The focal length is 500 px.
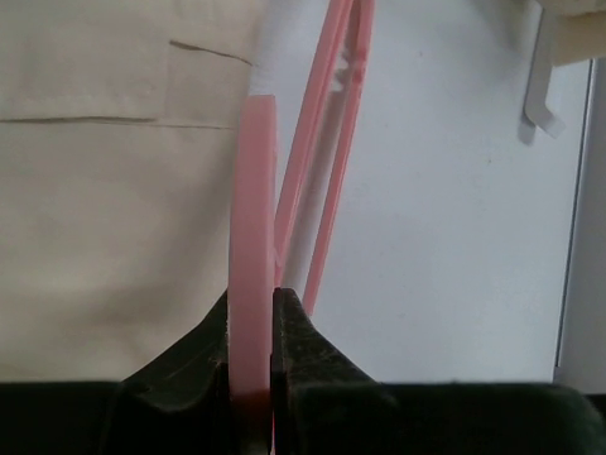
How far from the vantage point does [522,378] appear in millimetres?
514

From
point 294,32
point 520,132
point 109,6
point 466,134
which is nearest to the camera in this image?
point 109,6

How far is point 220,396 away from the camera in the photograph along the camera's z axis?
0.241ft

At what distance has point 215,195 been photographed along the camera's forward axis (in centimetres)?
24.8

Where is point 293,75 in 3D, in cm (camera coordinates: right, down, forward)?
(-0.6, -8.9, 29.3)

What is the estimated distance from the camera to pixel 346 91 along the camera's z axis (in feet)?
1.05

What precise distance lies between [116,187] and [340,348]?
0.635ft

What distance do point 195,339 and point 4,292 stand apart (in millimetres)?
133

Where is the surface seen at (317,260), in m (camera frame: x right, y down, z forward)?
(0.009, 0.021, 0.315)

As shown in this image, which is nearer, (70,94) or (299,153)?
(70,94)

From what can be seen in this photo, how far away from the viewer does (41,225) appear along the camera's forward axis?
0.19 metres

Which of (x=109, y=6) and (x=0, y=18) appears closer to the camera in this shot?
(x=0, y=18)

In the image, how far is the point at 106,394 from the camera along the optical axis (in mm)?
36

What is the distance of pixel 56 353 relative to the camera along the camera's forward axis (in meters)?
0.21

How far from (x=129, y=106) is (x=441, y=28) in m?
0.27

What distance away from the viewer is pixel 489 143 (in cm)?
43.6

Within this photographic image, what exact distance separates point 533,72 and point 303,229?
1.000 ft

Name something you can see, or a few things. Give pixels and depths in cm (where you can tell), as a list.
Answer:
- pink hanger [253,211]
- trousers [67,223]: 19.8 cm
